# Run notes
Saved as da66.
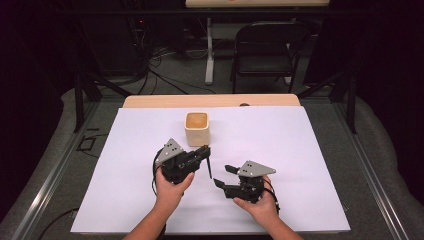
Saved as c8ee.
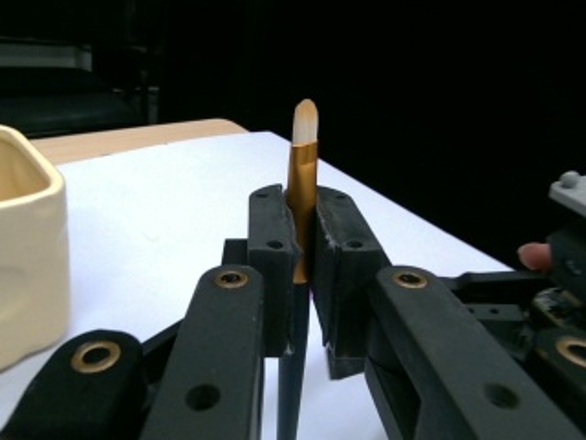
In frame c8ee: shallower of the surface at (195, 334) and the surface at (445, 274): surface at (195, 334)
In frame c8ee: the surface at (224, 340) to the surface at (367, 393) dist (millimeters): 237
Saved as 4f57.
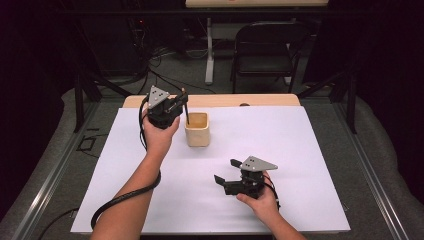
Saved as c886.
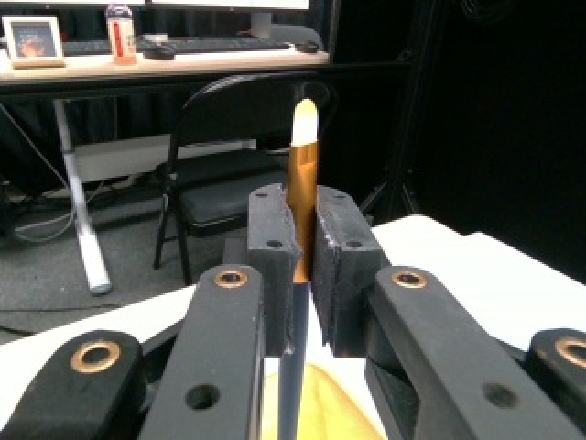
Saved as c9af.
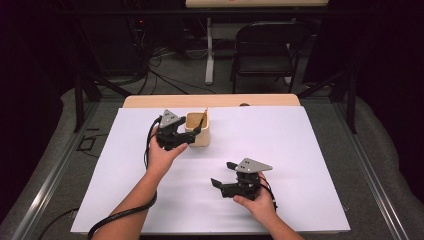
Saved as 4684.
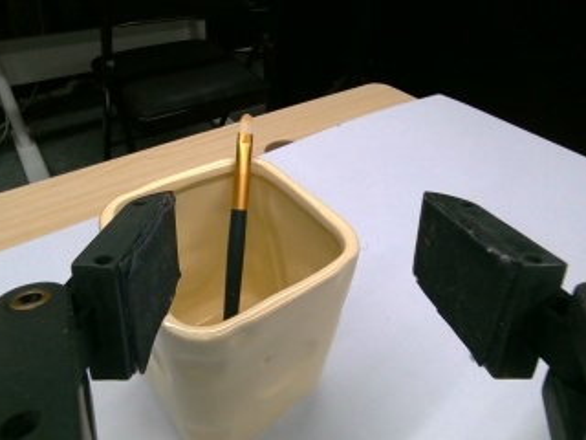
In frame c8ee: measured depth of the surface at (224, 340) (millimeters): 60
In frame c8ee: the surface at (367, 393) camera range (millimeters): 268
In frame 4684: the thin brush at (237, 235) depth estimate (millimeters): 181
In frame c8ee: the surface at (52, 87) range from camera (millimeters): 1059
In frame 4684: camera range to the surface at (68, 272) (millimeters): 264
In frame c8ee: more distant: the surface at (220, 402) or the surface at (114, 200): surface at (114, 200)
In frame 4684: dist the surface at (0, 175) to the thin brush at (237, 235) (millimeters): 1564
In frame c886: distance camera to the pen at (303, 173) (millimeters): 103
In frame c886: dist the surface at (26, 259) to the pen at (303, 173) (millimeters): 1734
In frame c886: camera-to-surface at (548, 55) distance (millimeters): 1015
